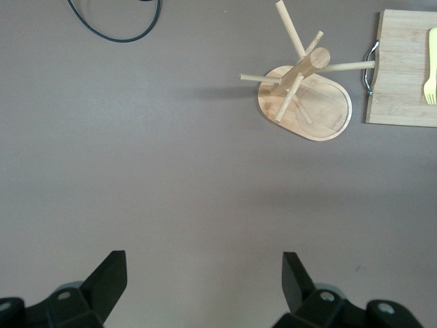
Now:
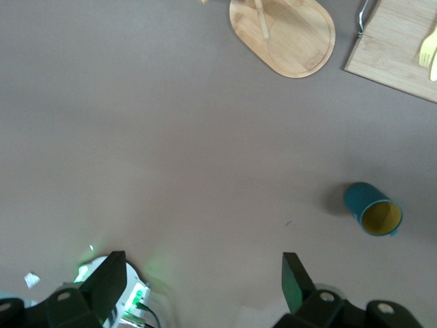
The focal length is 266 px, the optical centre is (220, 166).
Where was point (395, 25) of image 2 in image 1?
[396, 80]
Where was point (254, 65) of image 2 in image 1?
[289, 138]
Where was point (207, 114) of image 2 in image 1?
[258, 190]
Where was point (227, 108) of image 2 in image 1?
[275, 180]
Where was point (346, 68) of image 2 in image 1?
[367, 121]
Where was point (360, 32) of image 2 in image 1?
[370, 91]
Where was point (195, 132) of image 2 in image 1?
[251, 208]
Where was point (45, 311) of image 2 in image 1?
on the gripper
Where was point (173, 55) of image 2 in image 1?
[218, 148]
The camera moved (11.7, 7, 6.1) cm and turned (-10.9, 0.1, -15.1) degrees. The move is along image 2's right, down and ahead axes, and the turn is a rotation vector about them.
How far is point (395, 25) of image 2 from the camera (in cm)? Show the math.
In image 1: (396, 80)
Lens distortion: small
With the camera's turn undone = (396, 80) rotated by (10.9, -0.1, 15.1) degrees = (431, 75)
Disparity in y = 75 - 25 = 50 px
Pixels from centre = 75 - 166 = -91 px
Depth = (focal length * move down - pixels from centre * move ahead) / disparity = (266 * 7 - (-91) * 6.1) / 50 = (1862 - (-555.1)) / 50 = 2417.1 / 50 = 48.3 cm
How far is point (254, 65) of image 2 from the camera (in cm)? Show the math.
In image 1: (289, 138)
Lens distortion: small
With the camera's turn undone = (289, 138) rotated by (10.9, -0.1, 15.1) degrees = (303, 106)
Disparity in x = 303 - 254 = 49 px
Pixels from centre = 303 - 220 = 83 px
Depth = (focal length * move right - pixels from centre * move ahead) / disparity = (266 * 11.7 - 83 * 6.1) / 49 = (3112.2 - 506.3) / 49 = 2605.9 / 49 = 53.2 cm
